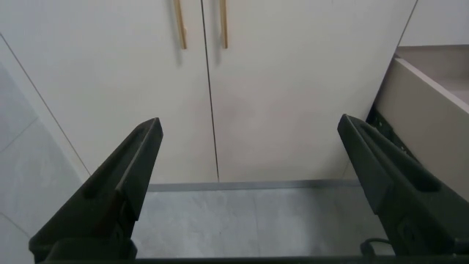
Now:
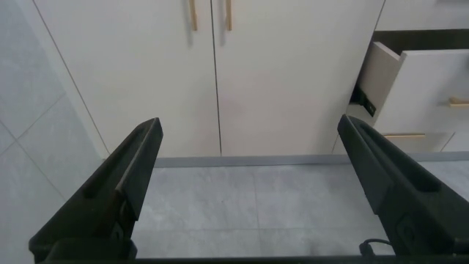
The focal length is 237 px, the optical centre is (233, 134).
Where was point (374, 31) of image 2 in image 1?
[399, 44]
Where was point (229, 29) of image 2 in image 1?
[225, 47]
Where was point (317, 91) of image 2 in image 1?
[328, 113]
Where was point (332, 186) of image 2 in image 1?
[342, 214]
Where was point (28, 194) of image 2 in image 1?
out of view
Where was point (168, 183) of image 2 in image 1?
[161, 210]
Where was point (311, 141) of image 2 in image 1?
[320, 166]
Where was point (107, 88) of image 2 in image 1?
[85, 112]
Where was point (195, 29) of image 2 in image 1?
[184, 46]
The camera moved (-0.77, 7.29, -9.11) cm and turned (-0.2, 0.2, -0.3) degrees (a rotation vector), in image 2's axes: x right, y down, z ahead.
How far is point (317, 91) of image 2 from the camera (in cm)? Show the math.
In image 1: (328, 113)
Lens distortion: small
Corrected for the turn = (328, 113) rotated by (0.2, -0.2, 0.3) degrees = (327, 113)
Parallax in y = 113 - 91 = 22 px
Pixels from centre = 113 - 134 = -21 px
Depth = (focal length · move down - pixels from centre · move ahead) / parallax = (237 · 7.29 - (-21) · (-9.11)) / 22 = (1727.73 - 191.31) / 22 = 1536.42 / 22 = 69.8 cm
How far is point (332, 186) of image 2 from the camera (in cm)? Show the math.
In image 1: (342, 214)
Lens distortion: small
Corrected for the turn = (342, 214) rotated by (0.2, -0.2, 0.3) degrees = (340, 214)
Parallax in y = 214 - 186 = 28 px
Pixels from centre = 214 - 134 = 80 px
Depth = (focal length · move down - pixels from centre · move ahead) / parallax = (237 · 7.29 - 80 · (-9.11)) / 28 = (1727.73 - (-728.8)) / 28 = 2456.53 / 28 = 87.7 cm
